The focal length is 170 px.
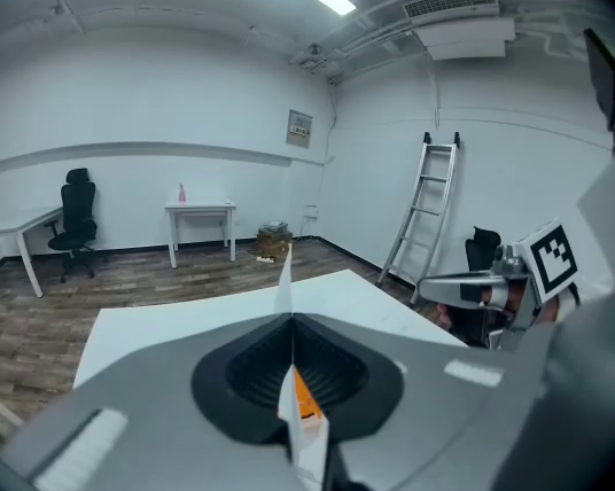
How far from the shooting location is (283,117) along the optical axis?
6.239ft

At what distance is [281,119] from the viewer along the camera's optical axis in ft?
6.223

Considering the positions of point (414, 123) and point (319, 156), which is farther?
point (319, 156)

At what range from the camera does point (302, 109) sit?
1.985m

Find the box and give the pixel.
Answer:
[303,395]

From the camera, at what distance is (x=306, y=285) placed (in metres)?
0.576

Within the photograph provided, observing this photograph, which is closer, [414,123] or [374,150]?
[414,123]

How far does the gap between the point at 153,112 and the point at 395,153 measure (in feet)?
8.830

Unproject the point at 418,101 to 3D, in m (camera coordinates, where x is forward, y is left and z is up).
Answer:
(1.392, -1.277, 1.552)

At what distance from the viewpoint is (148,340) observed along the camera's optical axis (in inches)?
10.00

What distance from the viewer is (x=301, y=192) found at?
254.5 cm

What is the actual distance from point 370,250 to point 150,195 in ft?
9.013

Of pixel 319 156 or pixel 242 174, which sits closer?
pixel 242 174

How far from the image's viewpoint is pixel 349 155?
7.287ft

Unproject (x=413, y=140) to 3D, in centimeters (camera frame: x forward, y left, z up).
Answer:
(156.6, -119.3, 112.0)

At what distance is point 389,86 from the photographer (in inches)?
61.05

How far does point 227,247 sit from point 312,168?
5.586 ft

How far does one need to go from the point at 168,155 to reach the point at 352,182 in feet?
7.588
